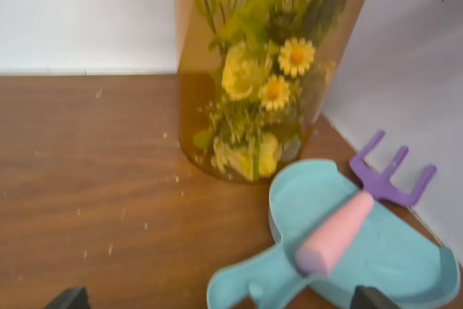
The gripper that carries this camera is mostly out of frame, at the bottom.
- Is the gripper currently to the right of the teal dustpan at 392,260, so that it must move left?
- no
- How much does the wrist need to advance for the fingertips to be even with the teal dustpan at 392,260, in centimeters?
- About 10.5 cm.
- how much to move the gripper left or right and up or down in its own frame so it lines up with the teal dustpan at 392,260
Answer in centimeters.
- Right 14.5 cm, down 9.4 cm.
